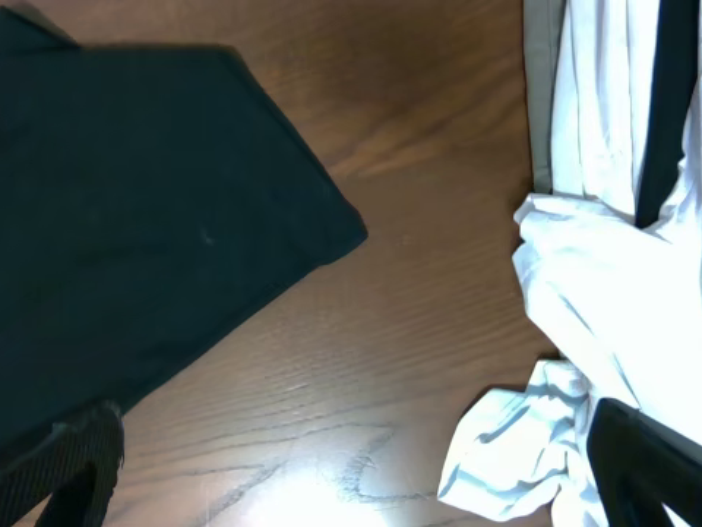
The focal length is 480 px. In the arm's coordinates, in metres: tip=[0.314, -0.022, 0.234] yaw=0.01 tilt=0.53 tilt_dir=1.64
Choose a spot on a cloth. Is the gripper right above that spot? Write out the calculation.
Cloth: pixel (677, 305)
Going straight down, the gripper lands at: (367, 344)
Offset right in the image ≈ 0.189 m
Offset up in the image ≈ 0.028 m
Image right, in the arm's axes = (cos(yaw), sin(yaw)) = (cos(0.01), sin(0.01)) = (1.000, 0.010)
Image up, in the arm's axes = (-sin(yaw), cos(yaw)) = (-0.010, 1.000)
Move = offset right × image right + offset up × image up = 0.189 × (1.000, 0.010) + 0.028 × (-0.010, 1.000) = (0.189, 0.030) m
Goal = tip + move = (0.314, -0.022) + (0.189, 0.030) = (0.503, 0.008) m
Length of the move = √(0.189² + 0.030²) = 0.191 m
Lined up (within 0.02 m)? 0.191 ≥ 0.02, so no
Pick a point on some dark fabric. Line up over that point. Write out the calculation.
Dark fabric: pixel (119, 204)
Going straight down, the gripper lands at: (367, 344)
Offset right in the image ≈ -0.185 m
Offset up in the image ≈ 0.102 m
Image right, in the arm's axes = (cos(yaw), sin(yaw)) = (cos(0.01), sin(0.01)) = (1.000, 0.010)
Image up, in the arm's axes = (-sin(yaw), cos(yaw)) = (-0.010, 1.000)
Move = offset right × image right + offset up × image up = -0.185 × (1.000, 0.010) + 0.102 × (-0.010, 1.000) = (-0.186, 0.100) m
Goal = tip + move = (0.314, -0.022) + (-0.186, 0.100) = (0.128, 0.078) m
Length of the move = √((-0.186)² + 0.100²) = 0.211 m
Lined up already (within 0.02 m)? 0.211 ≥ 0.02, so no
